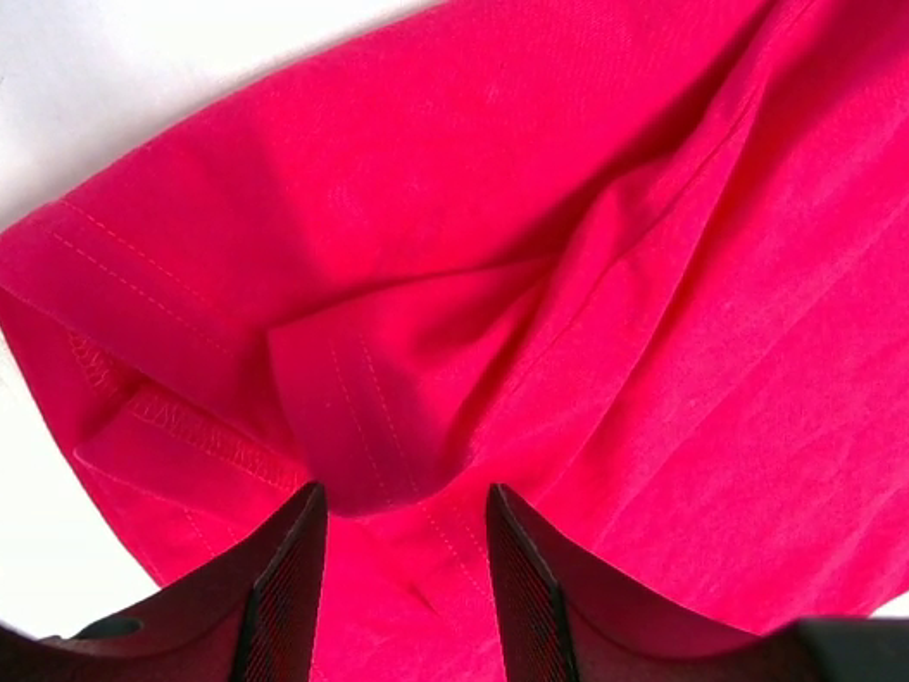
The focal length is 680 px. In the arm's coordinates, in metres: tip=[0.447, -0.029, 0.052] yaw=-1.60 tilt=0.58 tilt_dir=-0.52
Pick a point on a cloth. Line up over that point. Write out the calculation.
Cloth: pixel (621, 259)
Spot straight below the gripper: (394, 486)
Offset right in the image ~ 0.057 m
Offset up in the image ~ 0.049 m
Image right, in the arm's axes = (cos(yaw), sin(yaw)) = (cos(-1.60), sin(-1.60)) = (-0.029, -1.000)
Image up, in the arm's axes = (-sin(yaw), cos(yaw)) = (1.000, -0.029)
Move = offset right * image right + offset up * image up = 0.057 * (-0.029, -1.000) + 0.049 * (1.000, -0.029) = (0.047, -0.058) m
Target = tip + move = (0.447, -0.029) + (0.047, -0.058) = (0.494, -0.087) m
Length of the move = sqrt(0.047**2 + (-0.058)**2) = 0.075 m
Lined up to begin with (within 0.02 m)? 0.075 >= 0.02, so no
